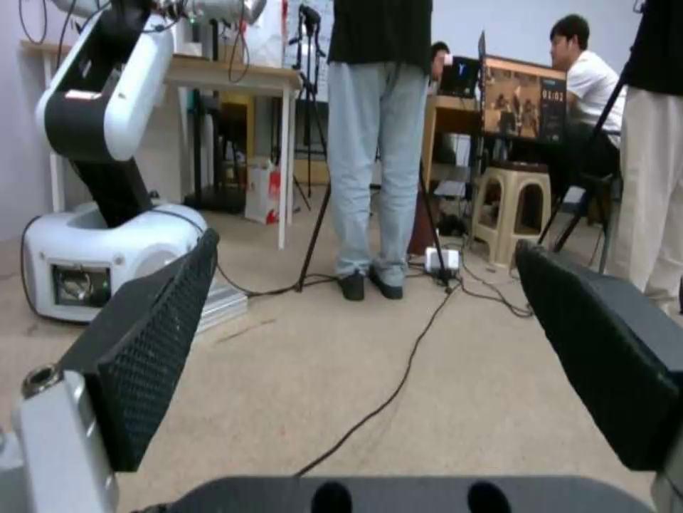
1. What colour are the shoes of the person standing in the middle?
Black
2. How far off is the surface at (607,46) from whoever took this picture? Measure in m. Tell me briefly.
About 3.74 metres from the camera.
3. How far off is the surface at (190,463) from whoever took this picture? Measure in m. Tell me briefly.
0.65 metres or so.
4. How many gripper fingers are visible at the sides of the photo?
There are two gripper fingers, one on each side.
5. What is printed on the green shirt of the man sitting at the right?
The man sitting at the right is wearing a white shirt, not a green one.
